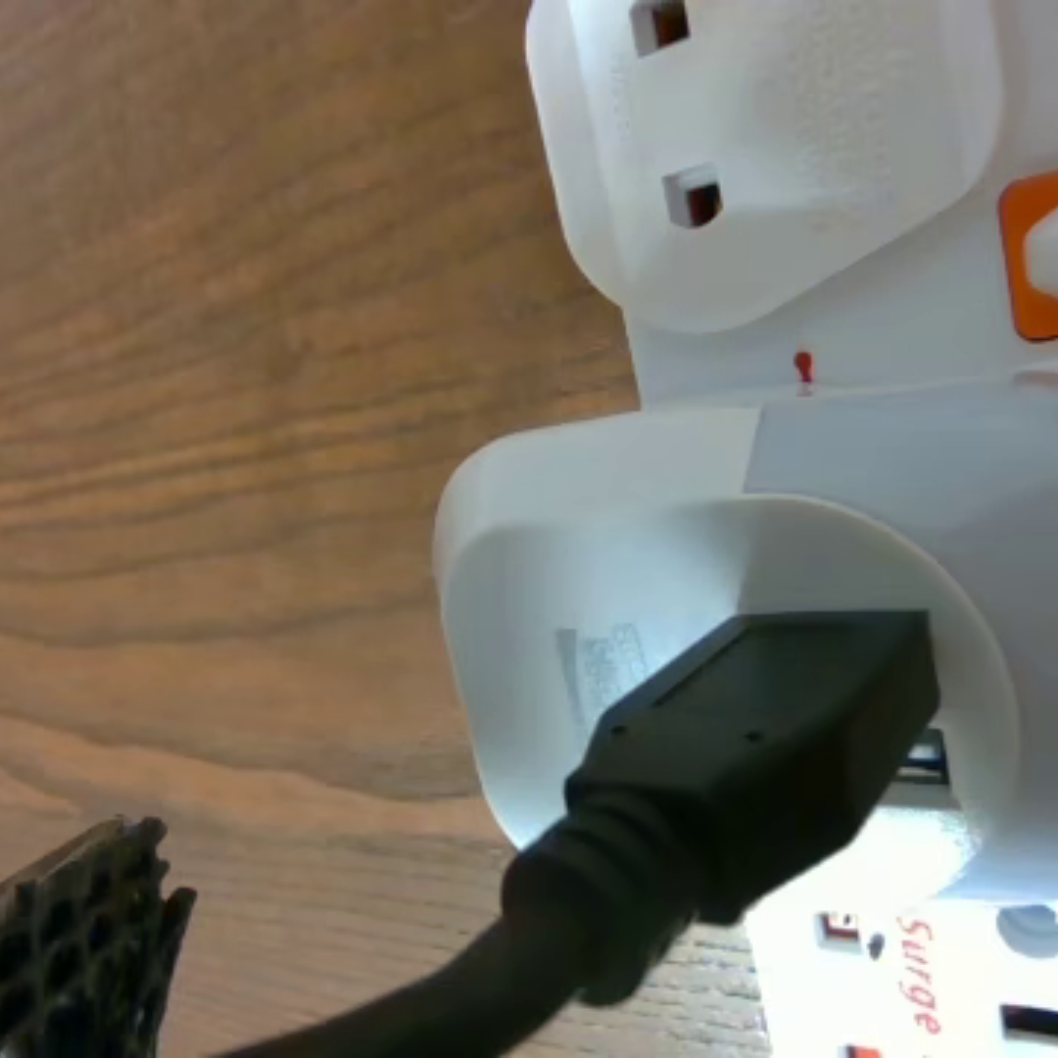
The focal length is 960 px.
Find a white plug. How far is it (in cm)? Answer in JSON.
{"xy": [774, 127], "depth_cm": 9.5}
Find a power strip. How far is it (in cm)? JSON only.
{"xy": [1041, 239], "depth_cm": 8.9}
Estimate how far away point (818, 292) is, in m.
0.098
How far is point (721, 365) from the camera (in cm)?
10.7
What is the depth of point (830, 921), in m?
0.119
